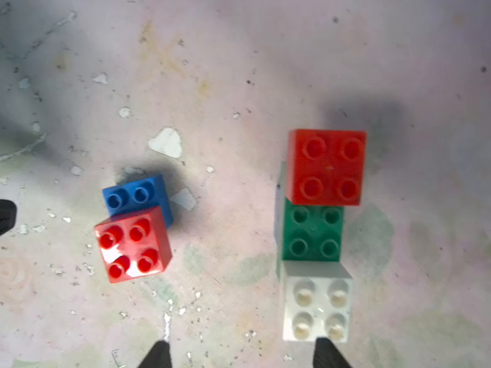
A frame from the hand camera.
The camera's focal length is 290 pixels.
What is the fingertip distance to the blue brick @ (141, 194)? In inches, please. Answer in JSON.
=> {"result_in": 4.1}
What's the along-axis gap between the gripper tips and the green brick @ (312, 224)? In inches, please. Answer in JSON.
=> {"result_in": 2.5}
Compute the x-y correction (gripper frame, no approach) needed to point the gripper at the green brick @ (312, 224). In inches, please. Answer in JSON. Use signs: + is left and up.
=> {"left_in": -1.6, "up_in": 0.1}
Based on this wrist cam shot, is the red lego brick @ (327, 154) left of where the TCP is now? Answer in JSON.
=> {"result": false}
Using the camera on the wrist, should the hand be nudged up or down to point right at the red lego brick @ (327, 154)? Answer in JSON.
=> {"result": "up"}
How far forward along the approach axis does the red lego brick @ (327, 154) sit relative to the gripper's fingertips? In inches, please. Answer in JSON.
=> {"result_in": 2.2}
